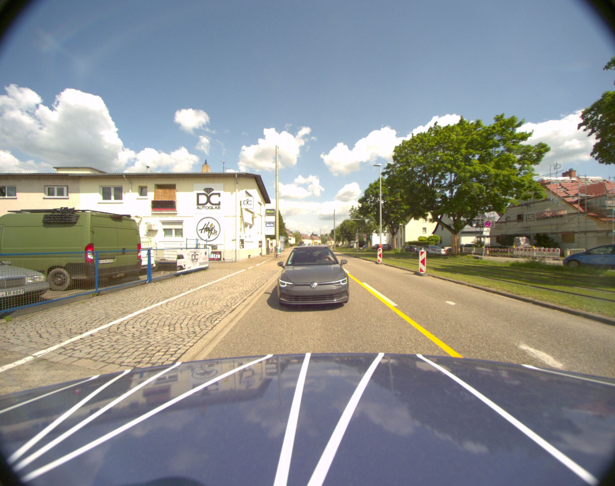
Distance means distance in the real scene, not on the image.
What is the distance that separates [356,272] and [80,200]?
2299cm

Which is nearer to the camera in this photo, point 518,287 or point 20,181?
point 518,287

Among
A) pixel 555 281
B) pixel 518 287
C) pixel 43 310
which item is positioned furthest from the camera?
pixel 555 281

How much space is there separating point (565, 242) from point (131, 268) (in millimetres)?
39394

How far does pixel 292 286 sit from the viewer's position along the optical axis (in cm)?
487

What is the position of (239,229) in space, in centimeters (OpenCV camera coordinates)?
(-572, -130, 1799)

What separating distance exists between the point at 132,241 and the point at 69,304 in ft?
11.5

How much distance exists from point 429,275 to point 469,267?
6.27 meters

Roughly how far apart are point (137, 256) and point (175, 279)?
1.82 meters

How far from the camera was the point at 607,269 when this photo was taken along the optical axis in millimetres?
11126

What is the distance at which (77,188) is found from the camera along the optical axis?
17.9 meters

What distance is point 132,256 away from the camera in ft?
27.2

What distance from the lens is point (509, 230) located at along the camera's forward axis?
1238 inches

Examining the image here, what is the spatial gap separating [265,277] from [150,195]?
1431 centimetres

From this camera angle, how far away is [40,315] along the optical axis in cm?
498

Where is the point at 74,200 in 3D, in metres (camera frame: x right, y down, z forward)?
(-19.43, -3.70, 17.94)

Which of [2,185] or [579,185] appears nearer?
[2,185]

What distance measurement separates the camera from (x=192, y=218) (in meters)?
17.9

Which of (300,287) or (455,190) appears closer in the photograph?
(300,287)

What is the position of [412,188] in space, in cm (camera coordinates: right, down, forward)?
(1082, -598, 2263)

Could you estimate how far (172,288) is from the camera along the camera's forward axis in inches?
310

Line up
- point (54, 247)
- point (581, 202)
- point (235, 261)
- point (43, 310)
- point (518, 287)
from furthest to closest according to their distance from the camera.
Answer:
1. point (581, 202)
2. point (235, 261)
3. point (518, 287)
4. point (54, 247)
5. point (43, 310)

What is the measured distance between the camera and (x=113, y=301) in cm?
616
